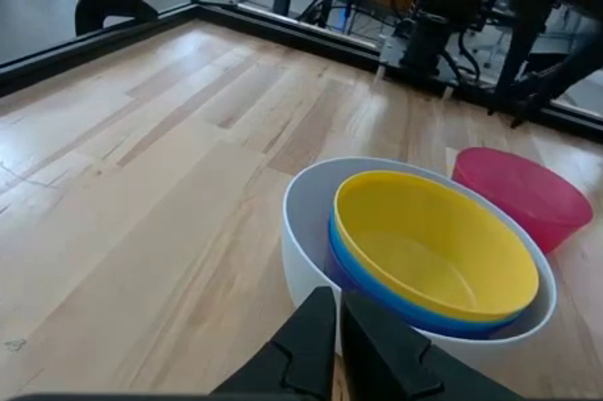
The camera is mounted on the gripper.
Is the gripper pointing at the small round blue plastic bowl at column 345, row 271 tightly enough, meaning within 0.9 inches?
=> Nope.
Tell me which way, left or right, the TCP should go for the yellow bowl at column 424, row 238.
=> right
How far does the hand have to reach forward to get level with the small round blue plastic bowl at column 345, row 271 (inches)? No need to be exact.
=> 4
